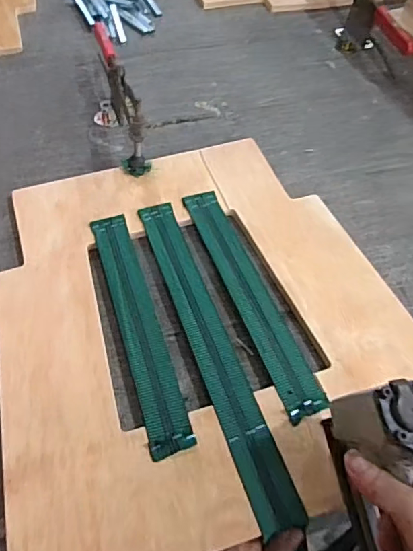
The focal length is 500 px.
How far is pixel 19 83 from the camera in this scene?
78.8cm

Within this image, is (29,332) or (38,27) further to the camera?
(38,27)

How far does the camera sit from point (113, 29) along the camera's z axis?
87.4cm

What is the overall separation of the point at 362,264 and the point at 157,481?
0.36 metres

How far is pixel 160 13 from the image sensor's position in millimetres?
921

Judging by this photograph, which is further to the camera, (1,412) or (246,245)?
(246,245)

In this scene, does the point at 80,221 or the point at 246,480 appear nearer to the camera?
the point at 246,480

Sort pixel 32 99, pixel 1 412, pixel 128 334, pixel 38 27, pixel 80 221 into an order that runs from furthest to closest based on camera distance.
pixel 38 27, pixel 32 99, pixel 80 221, pixel 128 334, pixel 1 412

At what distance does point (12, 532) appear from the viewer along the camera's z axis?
468 millimetres

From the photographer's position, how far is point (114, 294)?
0.60m

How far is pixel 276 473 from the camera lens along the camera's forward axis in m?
0.53

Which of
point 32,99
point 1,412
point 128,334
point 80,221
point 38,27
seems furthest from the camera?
point 38,27

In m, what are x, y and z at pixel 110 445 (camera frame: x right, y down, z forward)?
(-0.099, 0.166, 0.516)

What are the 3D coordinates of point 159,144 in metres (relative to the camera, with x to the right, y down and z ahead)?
(-0.075, -0.207, 0.759)

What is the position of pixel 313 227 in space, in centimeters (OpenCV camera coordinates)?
(13.8, -6.7, 68.5)

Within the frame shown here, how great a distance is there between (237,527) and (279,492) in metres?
0.05

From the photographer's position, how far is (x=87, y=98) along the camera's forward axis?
2.570 feet

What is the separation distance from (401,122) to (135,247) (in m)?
0.49

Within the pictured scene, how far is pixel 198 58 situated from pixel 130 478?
70.0cm

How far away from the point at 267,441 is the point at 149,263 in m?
0.24

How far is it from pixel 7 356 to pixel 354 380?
1.238ft

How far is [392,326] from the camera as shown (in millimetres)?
632

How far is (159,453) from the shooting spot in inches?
20.32
